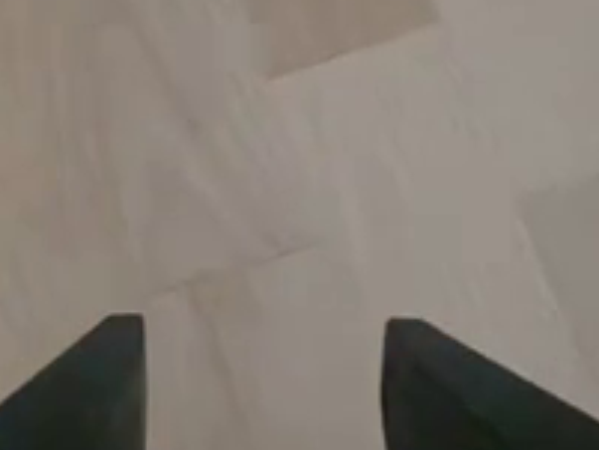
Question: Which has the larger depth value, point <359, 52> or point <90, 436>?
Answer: point <359, 52>

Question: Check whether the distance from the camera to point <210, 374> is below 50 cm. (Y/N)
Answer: Y

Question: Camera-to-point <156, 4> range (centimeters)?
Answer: around 26.5 cm

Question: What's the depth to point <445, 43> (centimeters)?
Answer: around 26.1 cm

